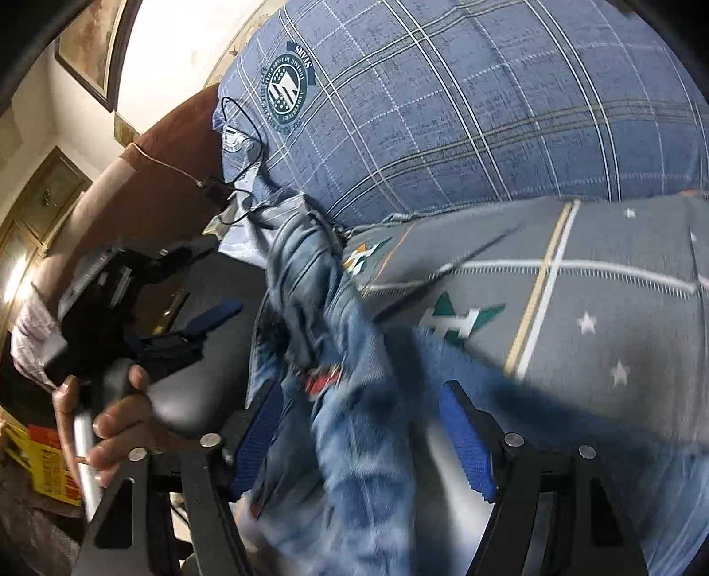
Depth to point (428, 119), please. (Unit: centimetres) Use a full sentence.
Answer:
From where the picture was taken, point (428, 119) is about 26.3 centimetres away.
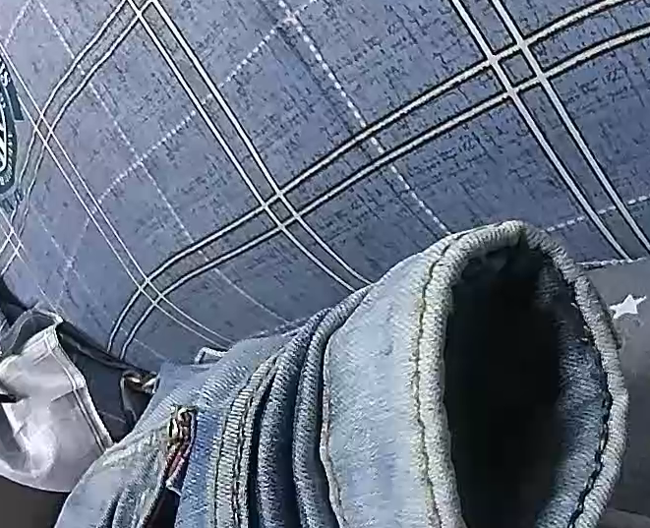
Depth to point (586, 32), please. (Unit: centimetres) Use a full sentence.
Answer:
From where the picture was taken, point (586, 32) is about 21.2 centimetres away.
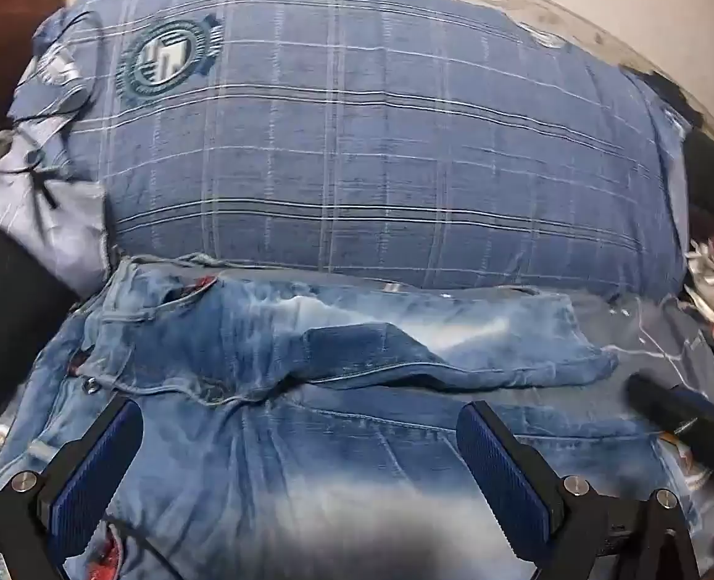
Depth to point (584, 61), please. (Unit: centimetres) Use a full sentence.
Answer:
From where the picture was taken, point (584, 61) is about 44.6 centimetres away.
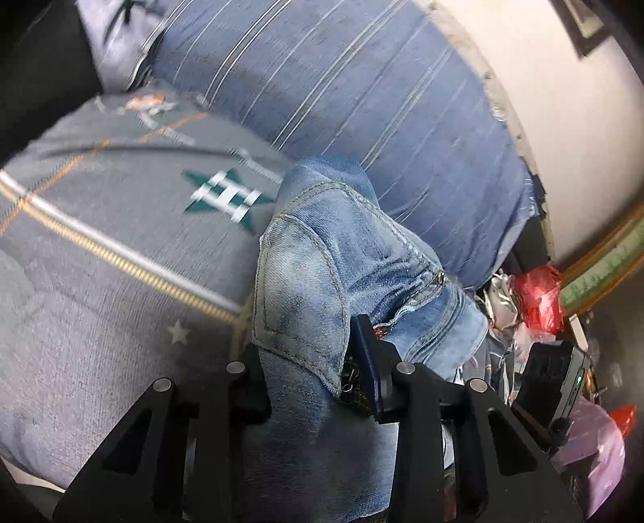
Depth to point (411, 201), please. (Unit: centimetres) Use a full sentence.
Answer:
From where the picture was taken, point (411, 201) is about 50.8 centimetres away.
